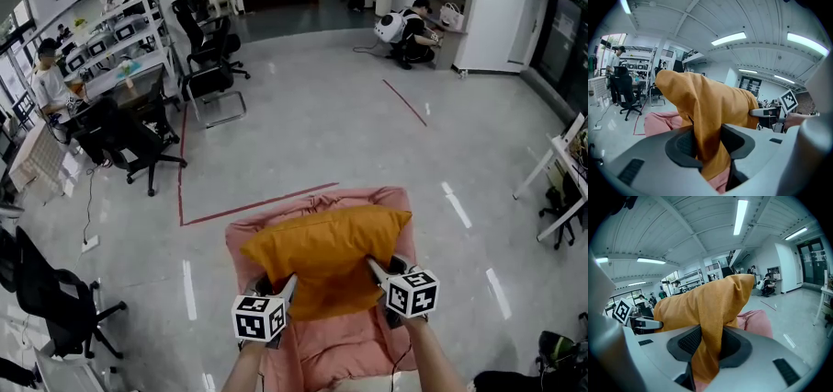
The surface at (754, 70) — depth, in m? In camera coordinates, the surface at (754, 70) has a depth of 2.63 meters.
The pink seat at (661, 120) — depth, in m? In camera coordinates, the pink seat at (661, 120) has a depth of 0.21 meters.
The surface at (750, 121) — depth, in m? In camera coordinates, the surface at (750, 121) has a depth of 0.14 meters.
